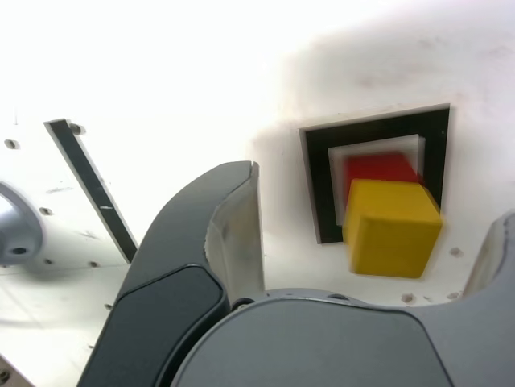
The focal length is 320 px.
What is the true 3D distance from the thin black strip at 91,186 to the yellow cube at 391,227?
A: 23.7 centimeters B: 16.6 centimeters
A
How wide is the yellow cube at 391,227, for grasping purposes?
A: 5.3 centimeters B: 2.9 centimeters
A
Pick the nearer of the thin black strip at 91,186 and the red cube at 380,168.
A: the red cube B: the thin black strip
A
